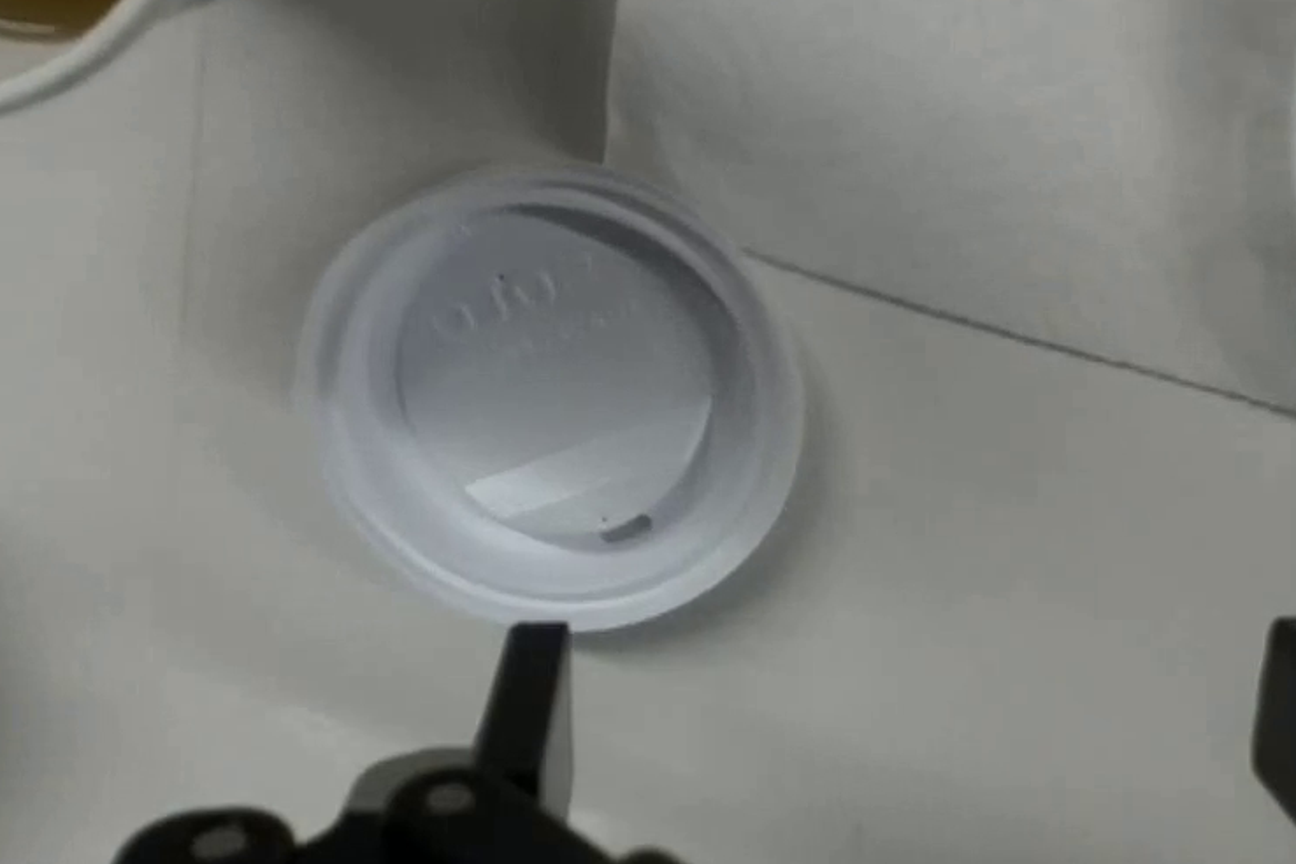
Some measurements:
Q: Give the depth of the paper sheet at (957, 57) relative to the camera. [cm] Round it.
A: 21 centimeters
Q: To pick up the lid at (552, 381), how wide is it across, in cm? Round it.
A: 9 centimeters
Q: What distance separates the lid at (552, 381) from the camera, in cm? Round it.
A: 26 centimeters
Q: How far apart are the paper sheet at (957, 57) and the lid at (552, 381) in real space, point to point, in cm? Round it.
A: 10 centimeters
